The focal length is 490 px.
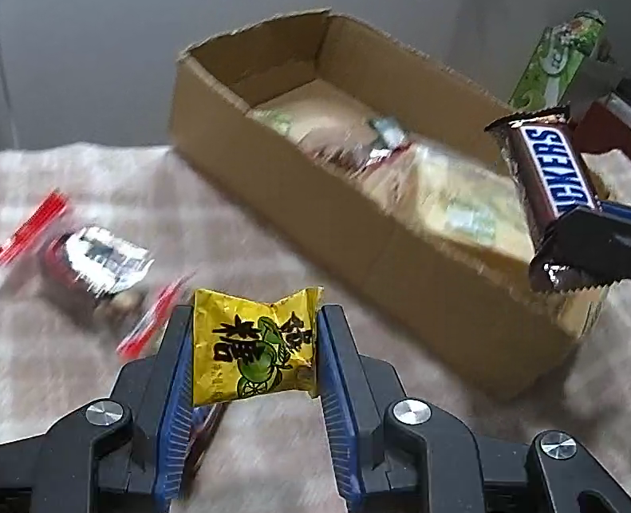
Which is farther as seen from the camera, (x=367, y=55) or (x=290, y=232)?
(x=367, y=55)

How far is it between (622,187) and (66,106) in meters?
0.731

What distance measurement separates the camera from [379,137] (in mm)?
347

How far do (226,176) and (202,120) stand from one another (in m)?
0.034

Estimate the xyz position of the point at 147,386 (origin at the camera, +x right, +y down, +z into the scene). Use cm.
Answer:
(-3.2, 2.6, 8.9)

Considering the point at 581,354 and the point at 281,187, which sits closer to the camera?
the point at 281,187

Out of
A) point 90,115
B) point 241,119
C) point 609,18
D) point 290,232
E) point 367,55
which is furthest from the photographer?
point 609,18

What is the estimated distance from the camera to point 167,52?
626 millimetres

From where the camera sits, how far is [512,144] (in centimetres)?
17.4

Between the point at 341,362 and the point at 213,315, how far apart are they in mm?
32

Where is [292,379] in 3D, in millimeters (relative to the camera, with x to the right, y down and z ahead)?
(-5, 29, 114)

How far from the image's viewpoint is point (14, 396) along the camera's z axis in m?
0.166

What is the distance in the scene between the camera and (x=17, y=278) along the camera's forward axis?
0.647 ft

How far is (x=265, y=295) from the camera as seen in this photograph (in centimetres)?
23.8

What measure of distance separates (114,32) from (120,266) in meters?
0.519

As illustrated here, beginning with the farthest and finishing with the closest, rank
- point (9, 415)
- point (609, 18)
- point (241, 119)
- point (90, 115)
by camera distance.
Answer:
point (609, 18) > point (90, 115) > point (241, 119) > point (9, 415)

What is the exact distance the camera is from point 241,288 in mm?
237

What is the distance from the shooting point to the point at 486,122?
0.331m

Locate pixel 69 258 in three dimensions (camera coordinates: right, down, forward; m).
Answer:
(-0.100, 0.003, 0.183)

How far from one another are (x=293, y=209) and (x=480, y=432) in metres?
0.147

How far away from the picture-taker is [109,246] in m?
0.198

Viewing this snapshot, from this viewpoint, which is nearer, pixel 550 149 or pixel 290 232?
pixel 550 149

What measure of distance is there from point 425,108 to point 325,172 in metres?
0.171
